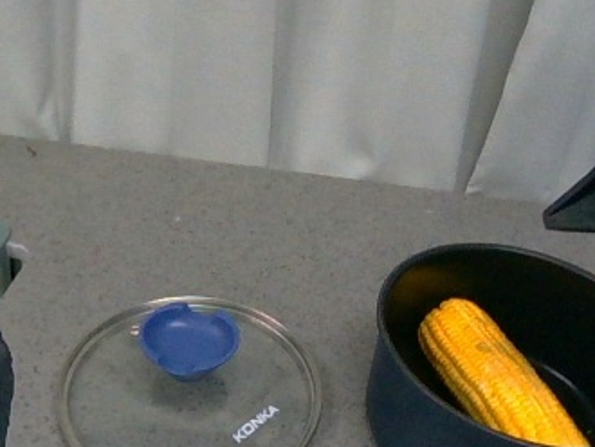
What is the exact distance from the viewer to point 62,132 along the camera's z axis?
2.408ft

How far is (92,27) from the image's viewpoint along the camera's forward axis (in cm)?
66.5

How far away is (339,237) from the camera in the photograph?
0.639 m

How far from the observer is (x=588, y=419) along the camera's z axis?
1.568 feet

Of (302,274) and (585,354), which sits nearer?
(585,354)

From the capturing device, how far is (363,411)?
18.51 inches

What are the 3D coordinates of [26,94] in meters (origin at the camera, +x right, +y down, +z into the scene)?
(-0.273, -0.130, 0.705)

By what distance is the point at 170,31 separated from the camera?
658 mm

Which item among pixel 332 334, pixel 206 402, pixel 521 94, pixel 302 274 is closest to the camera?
pixel 206 402

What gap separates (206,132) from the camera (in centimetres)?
71.0

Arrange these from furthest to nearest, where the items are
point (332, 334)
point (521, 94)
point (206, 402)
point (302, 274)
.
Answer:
point (521, 94) → point (302, 274) → point (332, 334) → point (206, 402)

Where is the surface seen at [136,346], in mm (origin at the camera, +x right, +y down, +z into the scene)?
(-113, 86, 496)

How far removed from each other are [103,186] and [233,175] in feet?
0.415

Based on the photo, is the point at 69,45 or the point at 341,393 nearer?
the point at 341,393

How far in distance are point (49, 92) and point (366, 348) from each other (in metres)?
0.421

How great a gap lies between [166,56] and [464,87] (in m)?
0.275

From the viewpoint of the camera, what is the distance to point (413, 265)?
1.536 feet

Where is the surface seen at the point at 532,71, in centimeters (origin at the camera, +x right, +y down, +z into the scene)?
(20.2, -13.1, 63.7)

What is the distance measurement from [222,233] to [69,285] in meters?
0.142

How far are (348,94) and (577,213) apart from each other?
0.344m

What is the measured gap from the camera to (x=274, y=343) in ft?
1.689

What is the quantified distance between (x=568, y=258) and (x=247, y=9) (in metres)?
0.358

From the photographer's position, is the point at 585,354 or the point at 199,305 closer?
the point at 585,354
